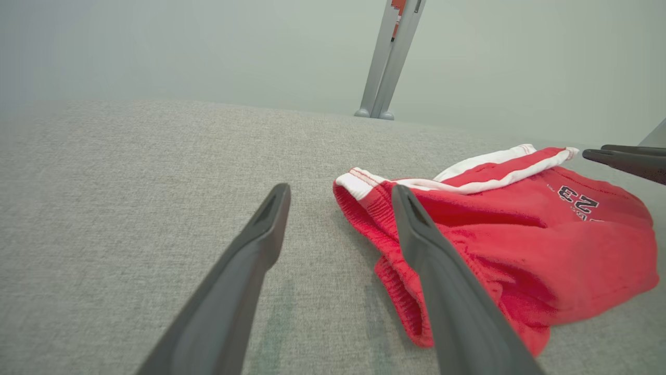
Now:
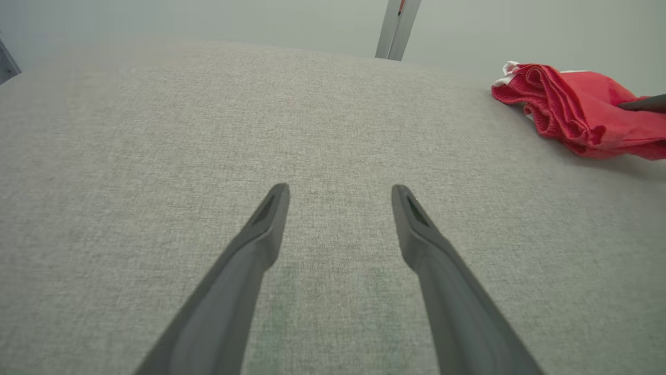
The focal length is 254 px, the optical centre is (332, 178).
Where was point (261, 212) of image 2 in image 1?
on the gripper
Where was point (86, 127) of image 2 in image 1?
out of view
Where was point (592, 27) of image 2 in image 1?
[586, 68]
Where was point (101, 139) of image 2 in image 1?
out of view
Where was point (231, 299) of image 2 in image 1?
on the gripper
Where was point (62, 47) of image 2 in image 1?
out of view
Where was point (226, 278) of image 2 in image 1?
on the gripper
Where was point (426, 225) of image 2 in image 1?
on the gripper
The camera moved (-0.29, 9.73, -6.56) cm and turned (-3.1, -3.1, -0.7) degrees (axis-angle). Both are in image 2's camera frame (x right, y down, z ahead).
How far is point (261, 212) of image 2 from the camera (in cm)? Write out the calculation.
In image 1: it moves with the camera, so can't triangulate
Depth by eye ≈ 8.8 cm
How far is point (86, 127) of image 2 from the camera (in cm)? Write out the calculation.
In image 1: out of view, so can't triangulate
Depth by eye ≈ 18.9 cm
